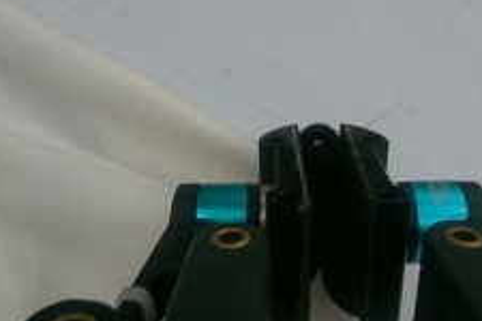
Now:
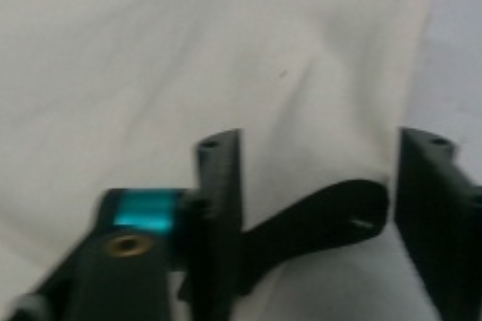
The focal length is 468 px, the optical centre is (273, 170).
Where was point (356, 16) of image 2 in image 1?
hidden
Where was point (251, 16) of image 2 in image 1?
hidden
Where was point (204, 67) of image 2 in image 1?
hidden
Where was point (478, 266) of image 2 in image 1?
on the gripper
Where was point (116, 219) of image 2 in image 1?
on the gripper
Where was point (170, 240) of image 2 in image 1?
on the gripper
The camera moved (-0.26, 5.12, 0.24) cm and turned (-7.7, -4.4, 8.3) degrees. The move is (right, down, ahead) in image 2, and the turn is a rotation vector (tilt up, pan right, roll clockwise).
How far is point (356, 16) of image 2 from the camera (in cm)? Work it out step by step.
Same point in image 1: hidden, so can't triangulate
Depth ≈ 13.4 cm
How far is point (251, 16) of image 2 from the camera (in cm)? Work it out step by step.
Same point in image 1: hidden, so can't triangulate
Depth ≈ 14.9 cm
